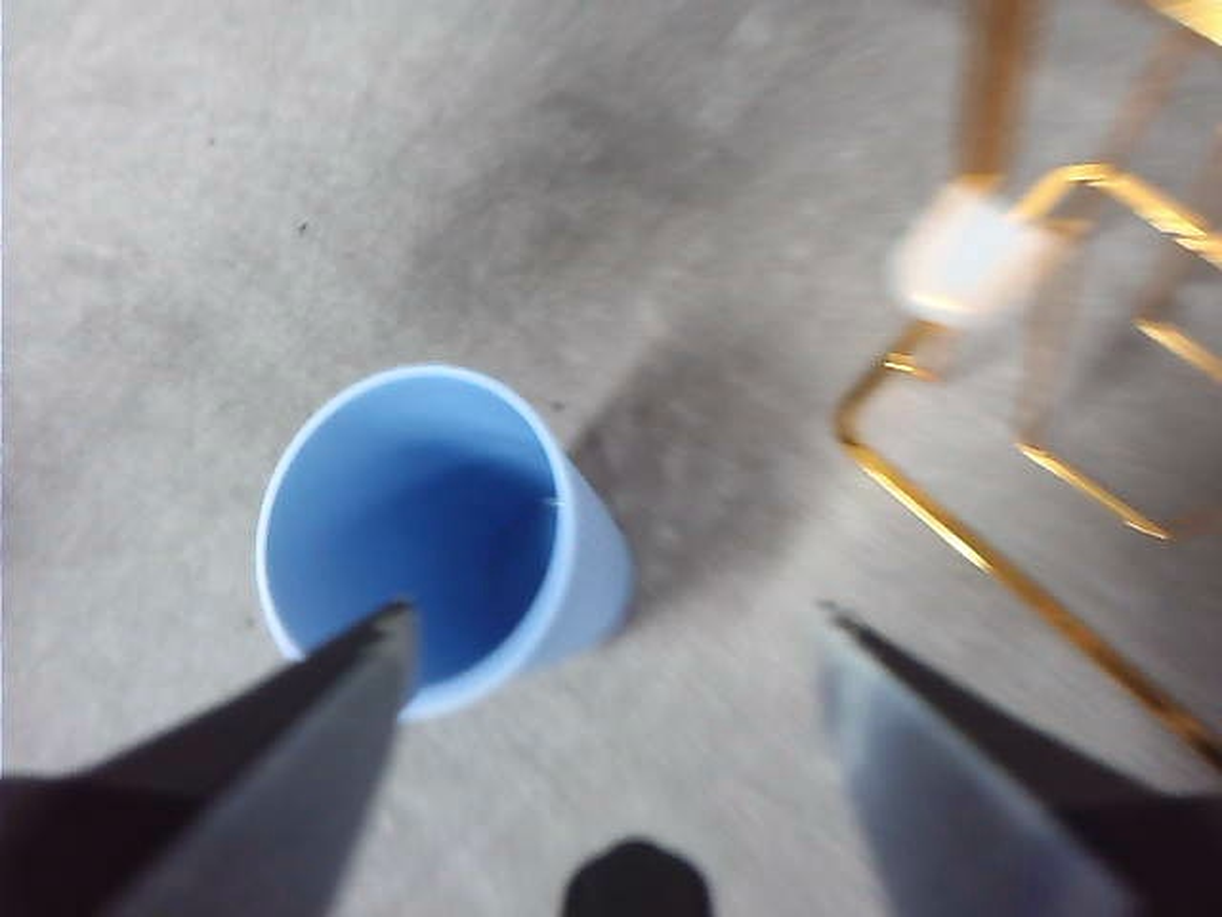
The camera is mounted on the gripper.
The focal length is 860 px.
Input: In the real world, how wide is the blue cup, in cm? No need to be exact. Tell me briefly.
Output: Around 8 cm, I'd say.
